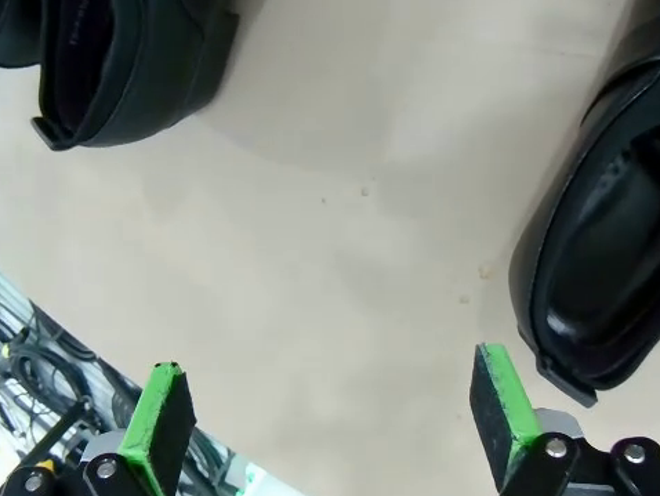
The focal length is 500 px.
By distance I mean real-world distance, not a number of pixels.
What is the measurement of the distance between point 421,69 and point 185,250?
20.8 cm

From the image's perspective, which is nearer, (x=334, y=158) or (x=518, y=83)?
(x=518, y=83)

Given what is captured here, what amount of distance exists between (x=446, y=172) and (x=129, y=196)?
0.232 m

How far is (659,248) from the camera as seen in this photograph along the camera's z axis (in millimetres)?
179

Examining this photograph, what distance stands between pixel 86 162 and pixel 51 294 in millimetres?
182

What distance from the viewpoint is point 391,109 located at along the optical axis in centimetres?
24.7

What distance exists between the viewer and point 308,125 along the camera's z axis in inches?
10.60

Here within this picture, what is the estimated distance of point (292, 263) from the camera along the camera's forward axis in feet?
1.026

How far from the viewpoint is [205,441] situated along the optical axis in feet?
2.301

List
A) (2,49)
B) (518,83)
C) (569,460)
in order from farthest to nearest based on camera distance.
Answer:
1. (2,49)
2. (518,83)
3. (569,460)

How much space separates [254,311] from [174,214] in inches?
3.45

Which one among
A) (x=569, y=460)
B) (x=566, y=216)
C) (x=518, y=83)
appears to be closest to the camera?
(x=569, y=460)

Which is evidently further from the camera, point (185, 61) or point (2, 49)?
point (2, 49)

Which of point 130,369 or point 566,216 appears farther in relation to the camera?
point 130,369

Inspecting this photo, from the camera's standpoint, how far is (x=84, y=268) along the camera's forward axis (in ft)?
1.350

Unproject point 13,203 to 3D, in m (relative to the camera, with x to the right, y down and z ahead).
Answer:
(-0.314, -0.045, 0.428)

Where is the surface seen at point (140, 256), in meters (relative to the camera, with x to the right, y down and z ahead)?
(-0.147, 0.006, 0.370)

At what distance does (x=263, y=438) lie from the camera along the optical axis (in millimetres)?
403

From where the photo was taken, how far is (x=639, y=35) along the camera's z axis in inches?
5.12

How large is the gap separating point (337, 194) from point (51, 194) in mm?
273

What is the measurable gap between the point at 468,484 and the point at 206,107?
1.040 feet

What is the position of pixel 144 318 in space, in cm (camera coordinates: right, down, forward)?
(-15.7, 5.9, 40.2)

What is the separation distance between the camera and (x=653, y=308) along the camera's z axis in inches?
6.48
